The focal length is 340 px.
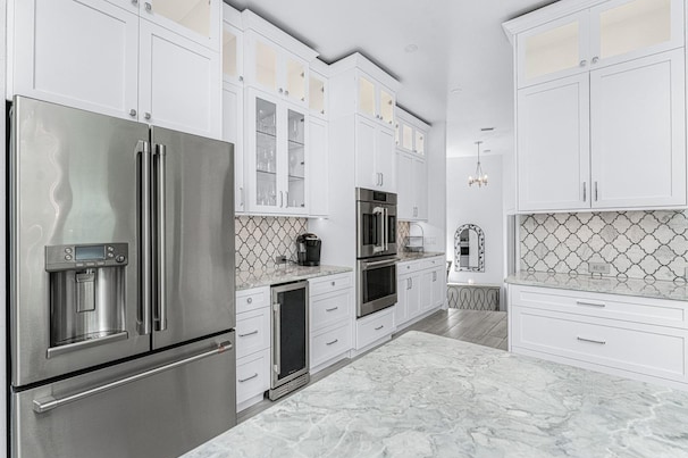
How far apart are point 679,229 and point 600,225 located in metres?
0.44

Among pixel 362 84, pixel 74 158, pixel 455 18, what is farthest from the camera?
pixel 362 84

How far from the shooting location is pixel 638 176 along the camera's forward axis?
230 cm

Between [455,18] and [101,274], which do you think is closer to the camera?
[101,274]

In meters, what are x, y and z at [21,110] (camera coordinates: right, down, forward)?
(-1.24, -0.45, 1.25)

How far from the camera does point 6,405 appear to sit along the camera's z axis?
50.9 inches

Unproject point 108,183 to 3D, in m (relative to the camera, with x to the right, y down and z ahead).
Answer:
(-1.05, -0.20, 1.47)

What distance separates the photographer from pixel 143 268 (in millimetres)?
1584

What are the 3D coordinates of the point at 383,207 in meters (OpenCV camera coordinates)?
(0.43, -0.24, 3.77)

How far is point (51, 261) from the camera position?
131 cm

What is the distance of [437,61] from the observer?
3.55 meters

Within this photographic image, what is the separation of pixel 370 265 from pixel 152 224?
2.30 m

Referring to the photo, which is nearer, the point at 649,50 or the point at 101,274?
the point at 101,274

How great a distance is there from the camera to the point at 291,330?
8.90 ft

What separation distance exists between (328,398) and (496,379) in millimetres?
443

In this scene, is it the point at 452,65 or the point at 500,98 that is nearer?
the point at 452,65

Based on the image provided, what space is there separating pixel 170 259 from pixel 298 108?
2.05 metres

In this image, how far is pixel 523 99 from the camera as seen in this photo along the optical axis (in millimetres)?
2704

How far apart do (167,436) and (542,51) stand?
11.9 feet

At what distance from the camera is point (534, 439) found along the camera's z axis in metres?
0.63

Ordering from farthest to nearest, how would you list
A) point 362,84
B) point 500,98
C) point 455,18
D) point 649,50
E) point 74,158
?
point 500,98 → point 362,84 → point 455,18 → point 649,50 → point 74,158

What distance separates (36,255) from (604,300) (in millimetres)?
3034

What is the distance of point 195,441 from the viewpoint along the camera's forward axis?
1.80 metres
